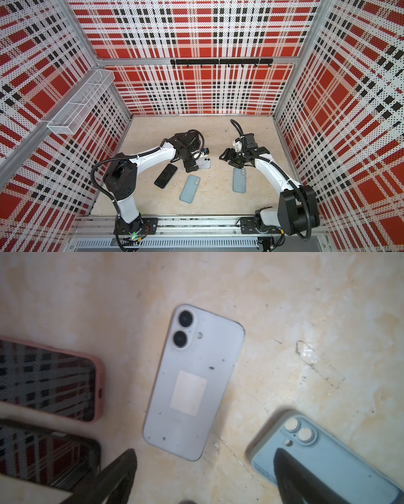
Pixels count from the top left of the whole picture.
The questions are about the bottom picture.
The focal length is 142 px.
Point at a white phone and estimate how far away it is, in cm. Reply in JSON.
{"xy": [193, 382], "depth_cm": 15.0}
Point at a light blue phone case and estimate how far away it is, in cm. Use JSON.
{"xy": [323, 461], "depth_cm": 14.6}
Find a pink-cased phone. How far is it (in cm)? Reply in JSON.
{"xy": [55, 380], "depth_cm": 16.0}
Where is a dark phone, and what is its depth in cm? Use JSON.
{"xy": [44, 459], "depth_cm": 18.1}
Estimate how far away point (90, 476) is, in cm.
17.8
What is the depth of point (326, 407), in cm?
14.0
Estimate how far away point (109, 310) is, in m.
0.15
